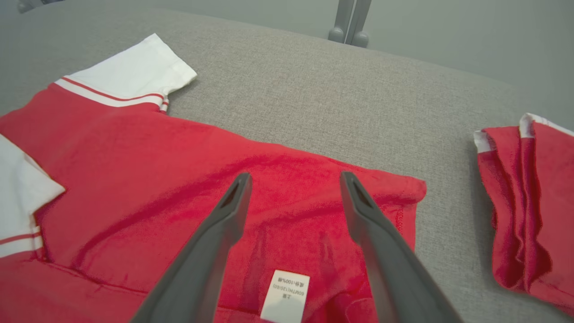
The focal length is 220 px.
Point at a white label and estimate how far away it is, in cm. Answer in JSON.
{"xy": [284, 296], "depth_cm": 14.6}
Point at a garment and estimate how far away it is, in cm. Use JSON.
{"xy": [179, 179], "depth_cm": 18.6}
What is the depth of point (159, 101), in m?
0.23
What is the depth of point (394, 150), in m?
0.23
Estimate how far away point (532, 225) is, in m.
0.15
